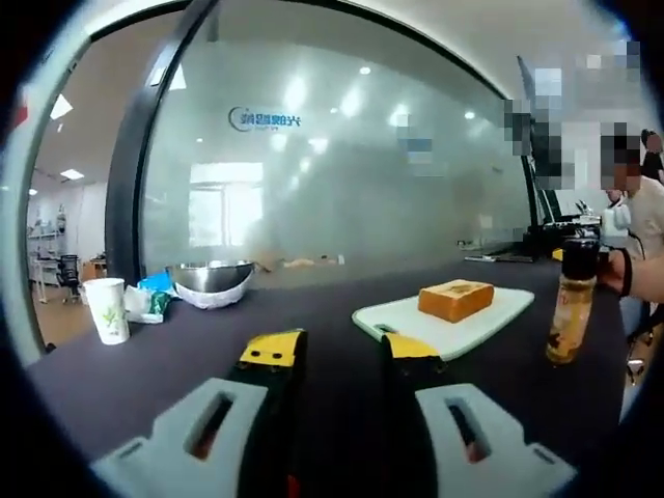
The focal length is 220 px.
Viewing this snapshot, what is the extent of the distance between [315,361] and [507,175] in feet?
5.627

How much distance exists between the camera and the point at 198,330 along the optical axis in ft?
0.927

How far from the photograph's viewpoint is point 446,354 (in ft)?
0.595

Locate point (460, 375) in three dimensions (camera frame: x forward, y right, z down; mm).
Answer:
(144, 107, 117)

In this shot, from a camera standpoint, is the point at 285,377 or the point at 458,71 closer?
the point at 285,377

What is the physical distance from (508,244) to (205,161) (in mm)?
1701

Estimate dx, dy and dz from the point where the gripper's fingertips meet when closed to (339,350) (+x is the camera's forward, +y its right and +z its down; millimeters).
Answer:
(108, 4, 76)

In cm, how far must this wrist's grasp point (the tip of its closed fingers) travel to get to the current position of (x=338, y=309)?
28.6

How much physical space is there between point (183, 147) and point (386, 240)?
78.6 cm

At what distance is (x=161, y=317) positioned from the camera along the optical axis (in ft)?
0.932

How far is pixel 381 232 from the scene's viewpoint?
30.99 inches

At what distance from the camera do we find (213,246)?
0.578 m

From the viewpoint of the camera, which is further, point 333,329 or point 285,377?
point 333,329

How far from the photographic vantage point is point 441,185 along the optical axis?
2.991 feet

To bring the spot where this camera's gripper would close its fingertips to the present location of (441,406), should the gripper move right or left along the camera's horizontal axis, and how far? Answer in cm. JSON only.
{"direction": "right", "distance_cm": 3.6}

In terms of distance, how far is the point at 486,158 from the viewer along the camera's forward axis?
1086mm

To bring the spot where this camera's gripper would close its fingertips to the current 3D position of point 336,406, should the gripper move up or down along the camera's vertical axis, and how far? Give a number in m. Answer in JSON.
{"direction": "down", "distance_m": 0.075}

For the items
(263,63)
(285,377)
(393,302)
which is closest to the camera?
(285,377)

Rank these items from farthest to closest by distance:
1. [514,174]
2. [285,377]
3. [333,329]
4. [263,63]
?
[514,174], [263,63], [333,329], [285,377]

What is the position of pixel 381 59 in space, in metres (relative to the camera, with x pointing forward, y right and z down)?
(0.823, 0.220, -0.934)

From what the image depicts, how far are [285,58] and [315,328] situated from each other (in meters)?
0.963

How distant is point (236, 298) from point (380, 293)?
324 millimetres

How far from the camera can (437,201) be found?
89.8 centimetres

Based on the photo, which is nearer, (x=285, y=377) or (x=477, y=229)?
(x=285, y=377)

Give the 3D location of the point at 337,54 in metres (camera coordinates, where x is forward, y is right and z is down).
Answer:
(0.734, -0.003, -0.858)

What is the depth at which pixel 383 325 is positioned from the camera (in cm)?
28.8

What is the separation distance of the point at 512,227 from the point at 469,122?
77.6 centimetres
